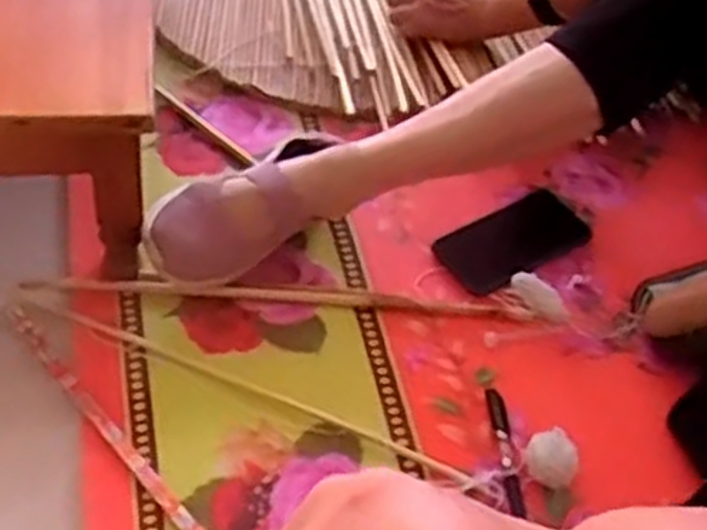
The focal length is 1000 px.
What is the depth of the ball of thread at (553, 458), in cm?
84.9
